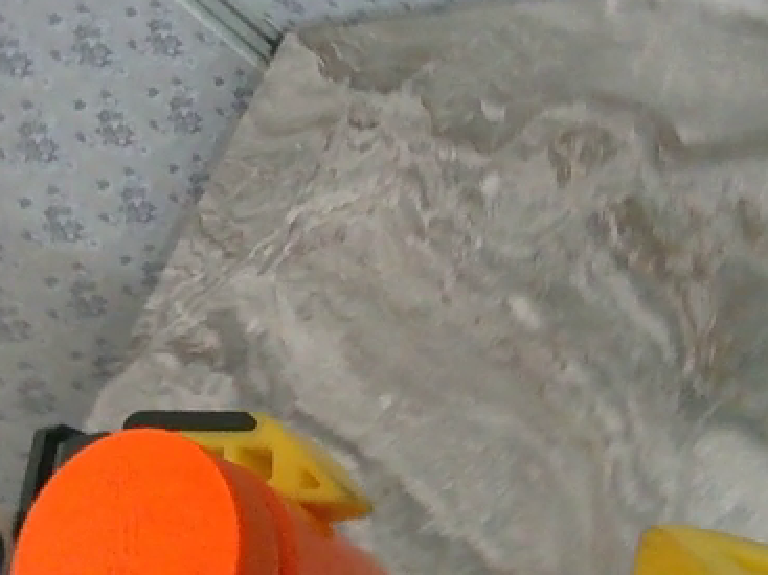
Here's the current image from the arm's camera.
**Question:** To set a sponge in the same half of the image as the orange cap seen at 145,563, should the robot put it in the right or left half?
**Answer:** Left.

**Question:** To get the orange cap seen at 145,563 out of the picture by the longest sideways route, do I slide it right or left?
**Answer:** Right.

